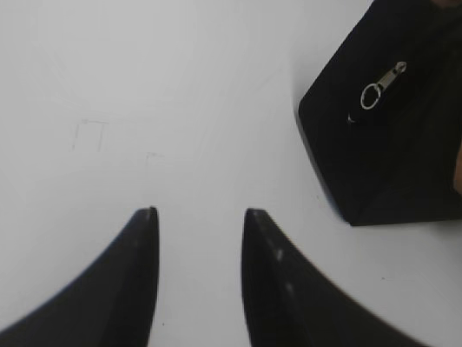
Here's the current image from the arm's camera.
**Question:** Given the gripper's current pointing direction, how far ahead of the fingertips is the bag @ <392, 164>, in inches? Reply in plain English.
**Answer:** Still 9.0 inches.

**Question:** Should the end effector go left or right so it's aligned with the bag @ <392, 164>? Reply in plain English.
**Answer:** Going by the photo, right.

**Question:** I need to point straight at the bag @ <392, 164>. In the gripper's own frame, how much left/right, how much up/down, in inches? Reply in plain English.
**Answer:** Shift 6.4 inches to the right and 3.3 inches down.

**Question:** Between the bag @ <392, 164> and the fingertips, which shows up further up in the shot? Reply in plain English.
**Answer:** In the shot, the bag @ <392, 164> appears further up.

